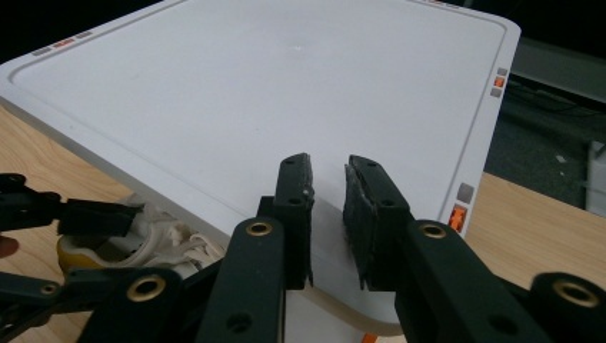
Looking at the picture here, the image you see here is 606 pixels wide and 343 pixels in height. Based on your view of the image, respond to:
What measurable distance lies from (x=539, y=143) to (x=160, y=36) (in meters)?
1.59

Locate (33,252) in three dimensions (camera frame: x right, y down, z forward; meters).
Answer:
(-0.241, 0.073, 0.277)

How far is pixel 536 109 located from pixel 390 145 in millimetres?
1775

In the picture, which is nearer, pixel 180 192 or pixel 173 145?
pixel 180 192

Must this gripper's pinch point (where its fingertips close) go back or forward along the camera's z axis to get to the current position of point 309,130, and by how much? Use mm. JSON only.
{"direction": "forward", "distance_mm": 35}

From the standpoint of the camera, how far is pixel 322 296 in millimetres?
95

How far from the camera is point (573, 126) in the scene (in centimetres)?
142.4

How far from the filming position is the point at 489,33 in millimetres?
225

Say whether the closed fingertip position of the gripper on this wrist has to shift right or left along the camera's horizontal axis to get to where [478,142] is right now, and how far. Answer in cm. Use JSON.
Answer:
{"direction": "right", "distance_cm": 7.1}

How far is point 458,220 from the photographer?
0.367 feet

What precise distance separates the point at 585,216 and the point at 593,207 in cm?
103.9

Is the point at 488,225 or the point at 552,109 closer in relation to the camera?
the point at 488,225

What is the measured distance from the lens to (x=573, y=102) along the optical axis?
5.004ft

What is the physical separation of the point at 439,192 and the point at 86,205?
204 millimetres

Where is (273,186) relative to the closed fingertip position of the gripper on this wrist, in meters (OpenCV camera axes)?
(-0.020, 0.000, 0.011)

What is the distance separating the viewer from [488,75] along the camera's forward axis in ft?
0.61

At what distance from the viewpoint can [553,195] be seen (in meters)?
1.14

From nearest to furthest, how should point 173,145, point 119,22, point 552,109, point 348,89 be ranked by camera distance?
point 173,145, point 348,89, point 119,22, point 552,109

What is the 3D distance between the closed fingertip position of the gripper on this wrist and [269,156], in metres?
0.04

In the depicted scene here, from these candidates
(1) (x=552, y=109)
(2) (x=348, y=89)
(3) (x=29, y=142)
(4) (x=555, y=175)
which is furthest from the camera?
(1) (x=552, y=109)

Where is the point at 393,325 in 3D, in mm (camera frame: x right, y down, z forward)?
(26, 44, 87)

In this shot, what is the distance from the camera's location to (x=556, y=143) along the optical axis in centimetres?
133.8

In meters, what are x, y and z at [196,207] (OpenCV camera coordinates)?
(-0.037, 0.013, 0.110)

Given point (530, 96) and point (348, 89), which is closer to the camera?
point (348, 89)

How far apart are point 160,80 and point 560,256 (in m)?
0.37

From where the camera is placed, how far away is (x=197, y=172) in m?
0.13

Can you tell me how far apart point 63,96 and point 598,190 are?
154.6 centimetres
